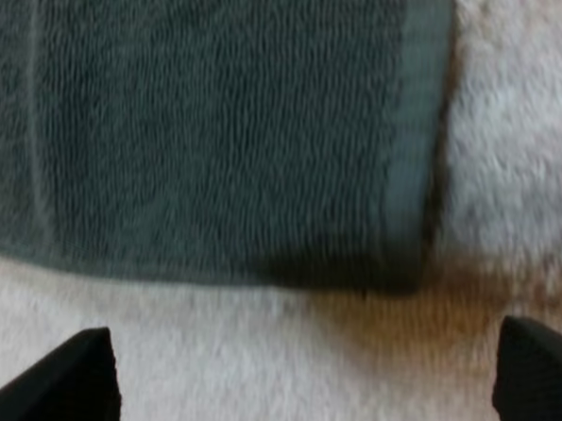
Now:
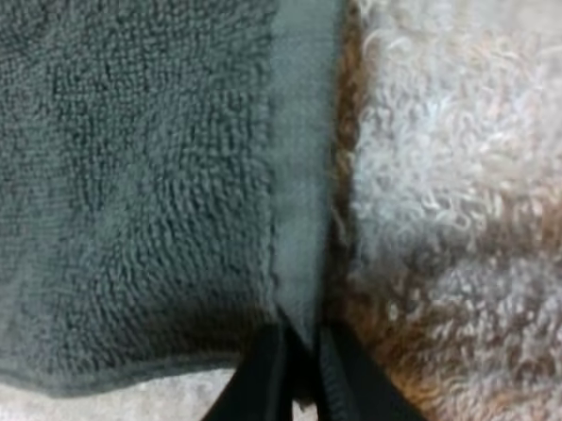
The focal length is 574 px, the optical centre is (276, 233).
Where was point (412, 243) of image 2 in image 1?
[475, 194]
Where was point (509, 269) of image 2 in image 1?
[545, 216]
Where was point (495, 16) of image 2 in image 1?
[552, 37]
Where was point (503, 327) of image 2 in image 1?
[536, 259]
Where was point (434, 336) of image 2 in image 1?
[483, 266]
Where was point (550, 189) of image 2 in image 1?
out of view
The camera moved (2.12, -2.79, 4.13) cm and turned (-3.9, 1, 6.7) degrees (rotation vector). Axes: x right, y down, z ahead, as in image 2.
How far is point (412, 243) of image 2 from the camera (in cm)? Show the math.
Match in image 1: (475, 194)
Lens distortion: small
Corrected for the turn = (475, 194) rotated by (3.9, -1, -6.7) degrees = (457, 132)
Shift in y = 132 - 243 = -111 px
Pixels from centre = 132 - 233 = -101 px
Depth = (focal length * move down - pixels from centre * move ahead) / shift = (574 * (-2.79) - (-101) * 4.13) / (-111) = (-1601.46 - (-417.13)) / (-111) = -1184.33 / (-111) = 10.7 cm
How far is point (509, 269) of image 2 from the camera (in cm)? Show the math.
Match in image 1: (545, 216)
Lens distortion: small
Corrected for the turn = (545, 216) rotated by (3.9, -1, -6.7) degrees = (528, 146)
Shift in y = 146 - 269 = -123 px
Pixels from centre = 146 - 233 = -87 px
Depth = (focal length * move down - pixels from centre * move ahead) / shift = (574 * (-2.79) - (-87) * 4.13) / (-123) = (-1601.46 - (-359.31)) / (-123) = -1242.15 / (-123) = 10.1 cm
